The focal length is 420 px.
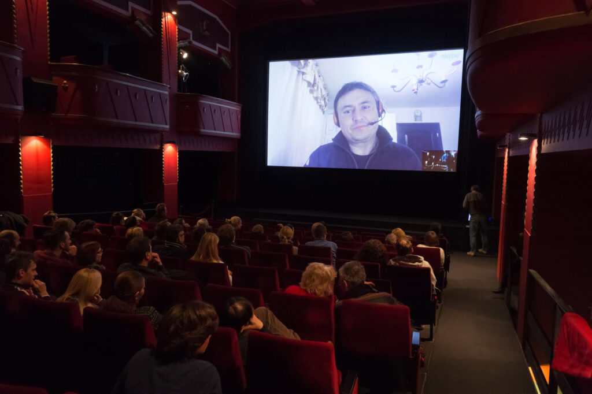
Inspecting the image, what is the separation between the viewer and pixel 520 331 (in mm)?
4562

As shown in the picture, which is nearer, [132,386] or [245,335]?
[132,386]

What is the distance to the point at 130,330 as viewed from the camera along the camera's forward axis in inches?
83.0

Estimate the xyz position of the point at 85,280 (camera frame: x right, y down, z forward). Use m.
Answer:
(-1.36, 0.54, 2.70)

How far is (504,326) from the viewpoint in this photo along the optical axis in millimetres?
5012

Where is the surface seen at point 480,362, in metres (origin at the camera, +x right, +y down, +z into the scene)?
(1.75, 1.58, 3.96)

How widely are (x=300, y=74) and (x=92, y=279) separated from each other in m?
10.9

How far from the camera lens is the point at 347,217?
11.4 metres

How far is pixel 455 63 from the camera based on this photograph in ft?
35.3

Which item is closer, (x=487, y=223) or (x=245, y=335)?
(x=245, y=335)

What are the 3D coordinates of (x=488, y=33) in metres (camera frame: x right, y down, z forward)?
(1.07, -0.91, 2.32)

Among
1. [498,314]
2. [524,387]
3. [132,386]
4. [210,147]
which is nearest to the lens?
[132,386]

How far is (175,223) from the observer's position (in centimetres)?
520

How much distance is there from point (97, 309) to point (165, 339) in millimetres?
786

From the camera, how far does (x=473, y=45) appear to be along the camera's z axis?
261 cm

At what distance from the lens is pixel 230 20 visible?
43.3ft

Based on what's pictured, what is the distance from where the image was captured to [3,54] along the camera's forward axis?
6.66m

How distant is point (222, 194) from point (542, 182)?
35.5 ft

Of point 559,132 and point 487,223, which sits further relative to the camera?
point 487,223

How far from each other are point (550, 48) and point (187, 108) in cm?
1008

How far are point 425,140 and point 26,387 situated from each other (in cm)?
1085

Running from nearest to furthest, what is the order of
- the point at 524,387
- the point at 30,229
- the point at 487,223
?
the point at 524,387
the point at 30,229
the point at 487,223

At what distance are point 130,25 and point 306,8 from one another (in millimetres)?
5104
